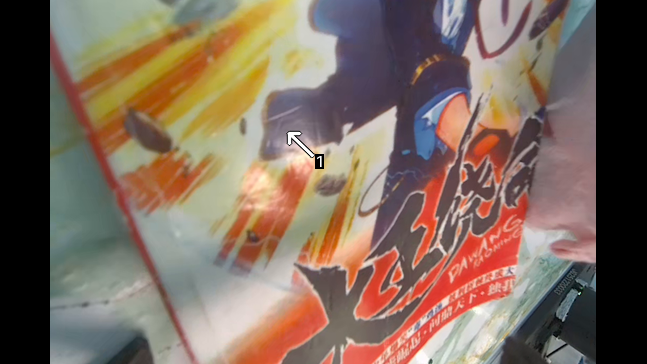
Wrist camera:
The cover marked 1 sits 5.7 cm from the gripper's fingertips.
